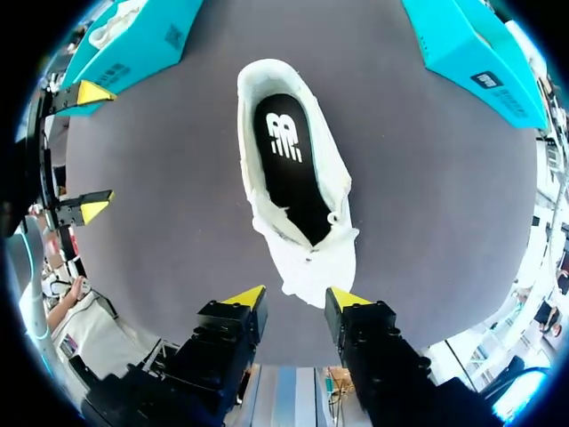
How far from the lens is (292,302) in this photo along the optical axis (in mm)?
293

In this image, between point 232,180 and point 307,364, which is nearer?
point 232,180

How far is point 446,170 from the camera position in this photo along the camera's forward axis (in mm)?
227

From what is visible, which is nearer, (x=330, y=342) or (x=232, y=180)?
(x=232, y=180)

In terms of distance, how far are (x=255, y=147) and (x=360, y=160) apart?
0.14 m

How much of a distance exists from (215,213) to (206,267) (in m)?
0.10

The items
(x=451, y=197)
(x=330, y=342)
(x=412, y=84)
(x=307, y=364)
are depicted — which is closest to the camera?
(x=412, y=84)

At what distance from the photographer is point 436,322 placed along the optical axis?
0.32m

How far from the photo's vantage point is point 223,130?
22.0 cm

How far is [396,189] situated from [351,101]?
0.14 metres

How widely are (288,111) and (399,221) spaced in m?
0.21

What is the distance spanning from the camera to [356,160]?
0.23 m

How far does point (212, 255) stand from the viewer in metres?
0.27

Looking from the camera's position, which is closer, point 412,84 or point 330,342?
point 412,84

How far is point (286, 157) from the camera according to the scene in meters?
0.20

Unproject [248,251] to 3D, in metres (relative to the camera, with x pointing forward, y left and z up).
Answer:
(0.267, 0.072, -0.048)

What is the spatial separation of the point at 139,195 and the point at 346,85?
37.9cm

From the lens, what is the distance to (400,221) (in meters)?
0.25

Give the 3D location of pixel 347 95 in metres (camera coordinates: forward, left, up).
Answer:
(0.205, -0.066, 0.165)

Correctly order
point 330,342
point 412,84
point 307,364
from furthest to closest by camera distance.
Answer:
point 307,364 > point 330,342 > point 412,84

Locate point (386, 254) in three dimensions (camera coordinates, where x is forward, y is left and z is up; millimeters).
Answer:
(267, -139, -56)

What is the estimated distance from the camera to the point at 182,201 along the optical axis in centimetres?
24.8

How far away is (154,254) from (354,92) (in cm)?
43.1
